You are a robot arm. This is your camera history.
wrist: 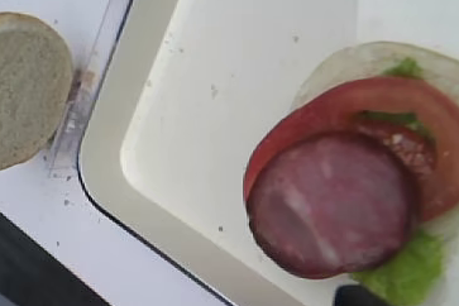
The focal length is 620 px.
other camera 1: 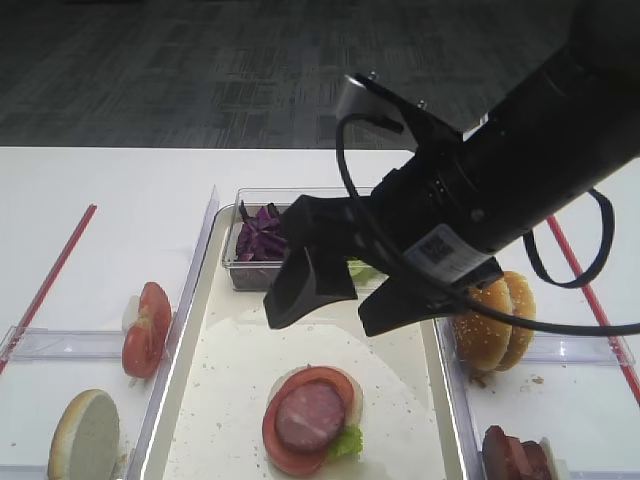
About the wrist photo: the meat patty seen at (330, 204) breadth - 61 millimeters
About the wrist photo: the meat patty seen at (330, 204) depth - 226 millimeters
